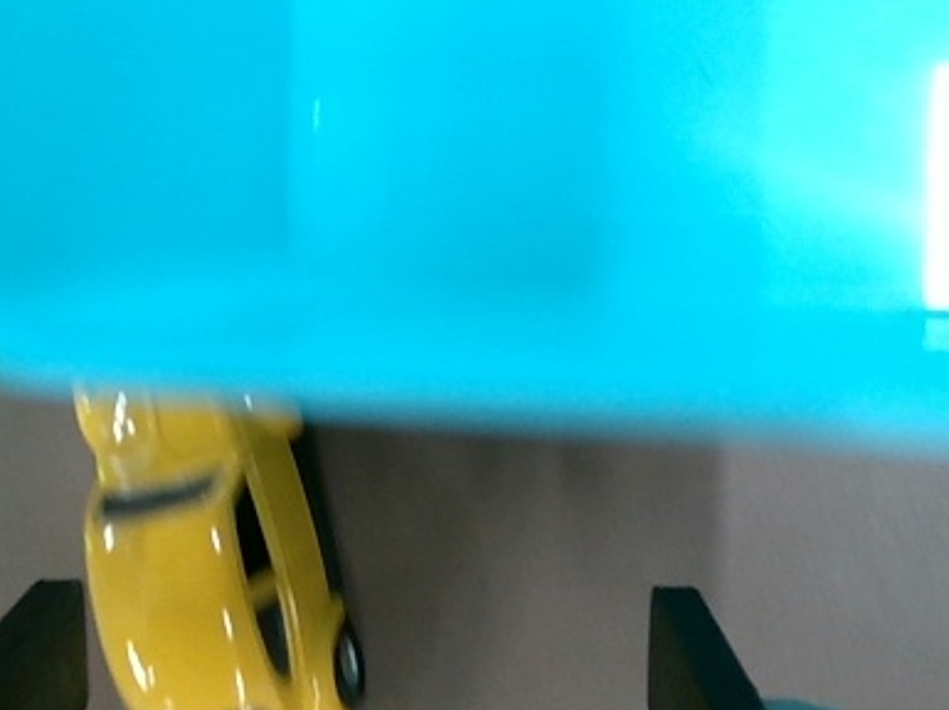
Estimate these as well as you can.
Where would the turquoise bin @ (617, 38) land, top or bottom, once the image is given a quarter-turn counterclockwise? Top
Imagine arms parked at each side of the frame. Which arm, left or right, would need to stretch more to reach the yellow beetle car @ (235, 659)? Right
